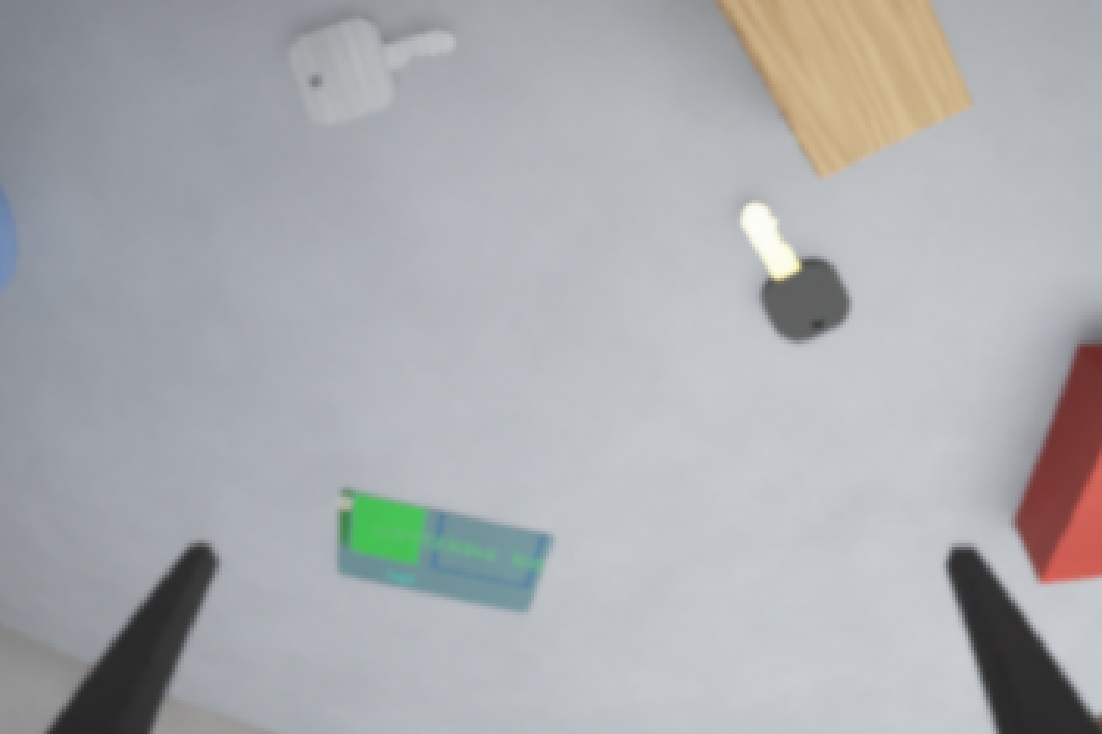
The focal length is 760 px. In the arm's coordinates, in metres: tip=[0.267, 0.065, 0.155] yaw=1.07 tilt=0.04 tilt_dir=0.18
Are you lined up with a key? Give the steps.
Key: at (357, 67)
Going straight down, the gripper lands at: (600, 141)
Gap right in the picture ≈ -0.063 m
Gap up in the picture ≈ 0.027 m
Picture right, in the arm's axes = (cos(yaw), sin(yaw)) = (cos(1.07), sin(1.07)) = (0.480, 0.877)
Picture up, in the arm's axes = (-sin(yaw), cos(yaw)) = (-0.877, 0.480)
Move = gap right × picture right + gap up × picture up = -0.063 × (0.480, 0.877) + 0.027 × (-0.877, 0.480) = (-0.054, -0.042) m
Target = tip + move = (0.267, 0.065) + (-0.054, -0.042) = (0.213, 0.023) m
Length of the move = √((-0.054)² + (-0.042)²) = 0.068 m
Lined up (within 0.02 m)? 0.068 ≥ 0.02, so no
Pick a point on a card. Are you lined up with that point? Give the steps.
Card: at (438, 551)
Going straight down, the gripper lands at: (600, 141)
Gap right in the picture ≈ -0.072 m
Gap up in the picture ≈ -0.162 m
Picture right, in the arm's axes = (cos(yaw), sin(yaw)) = (cos(1.07), sin(1.07)) = (0.480, 0.877)
Picture up, in the arm's axes = (-sin(yaw), cos(yaw)) = (-0.877, 0.480)
Move = gap right × picture right + gap up × picture up = -0.072 × (0.480, 0.877) + (-0.162) × (-0.877, 0.480) = (0.108, -0.141) m
Target = tip + move = (0.267, 0.065) + (0.108, -0.141) = (0.375, -0.076) m
Length of the move = √(0.108² + (-0.141)²) = 0.178 m
Lined up (within 0.02 m)? 0.178 ≥ 0.02, so no
